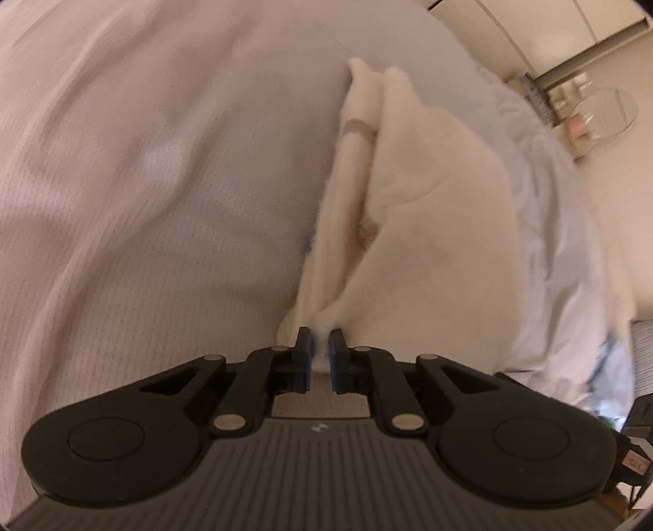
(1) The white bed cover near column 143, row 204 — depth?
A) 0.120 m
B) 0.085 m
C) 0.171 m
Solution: A) 0.120 m
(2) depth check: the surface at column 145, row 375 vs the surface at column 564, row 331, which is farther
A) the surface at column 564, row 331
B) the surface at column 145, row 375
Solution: A) the surface at column 564, row 331
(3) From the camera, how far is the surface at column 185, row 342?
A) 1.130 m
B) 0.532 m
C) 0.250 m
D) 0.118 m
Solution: D) 0.118 m
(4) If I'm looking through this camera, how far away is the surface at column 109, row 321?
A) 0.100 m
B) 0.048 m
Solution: A) 0.100 m
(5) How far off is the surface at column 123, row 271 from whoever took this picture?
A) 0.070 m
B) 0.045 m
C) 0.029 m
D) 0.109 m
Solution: D) 0.109 m
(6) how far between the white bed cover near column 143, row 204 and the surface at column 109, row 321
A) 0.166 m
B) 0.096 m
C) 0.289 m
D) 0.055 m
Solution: D) 0.055 m
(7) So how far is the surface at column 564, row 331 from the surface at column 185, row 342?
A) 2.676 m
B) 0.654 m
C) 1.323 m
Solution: B) 0.654 m
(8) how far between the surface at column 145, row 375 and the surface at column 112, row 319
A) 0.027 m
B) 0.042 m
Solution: A) 0.027 m
